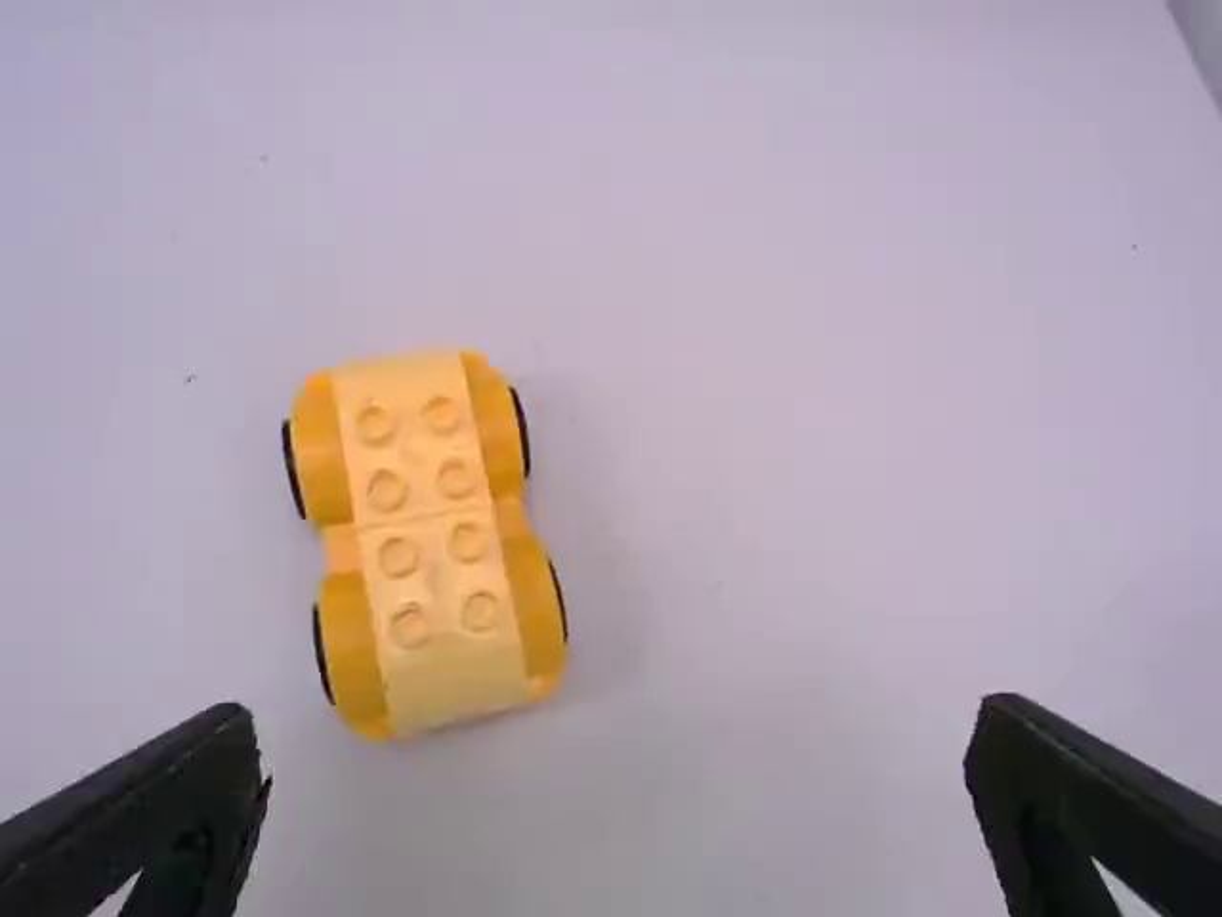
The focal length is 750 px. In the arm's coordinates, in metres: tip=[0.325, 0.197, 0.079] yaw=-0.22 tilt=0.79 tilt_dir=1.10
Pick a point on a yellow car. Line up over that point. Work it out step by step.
Yellow car: pixel (442, 575)
Spot straight below the gripper: (518, 724)
Offset right in the picture ≈ -0.023 m
Offset up in the picture ≈ 0.033 m
Picture right, in the arm's axes = (cos(yaw), sin(yaw)) = (cos(-0.22), sin(-0.22)) = (0.976, -0.218)
Picture up, in the arm's axes = (-sin(yaw), cos(yaw)) = (0.218, 0.976)
Move = offset right × picture right + offset up × picture up = -0.023 × (0.976, -0.218) + 0.033 × (0.218, 0.976) = (-0.015, 0.037) m
Target = tip + move = (0.325, 0.197) + (-0.015, 0.037) = (0.310, 0.234) m
Distance to move = √((-0.015)² + 0.037²) = 0.040 m
Lined up to begin with (within 0.02 m)? 0.040 ≥ 0.02, so no
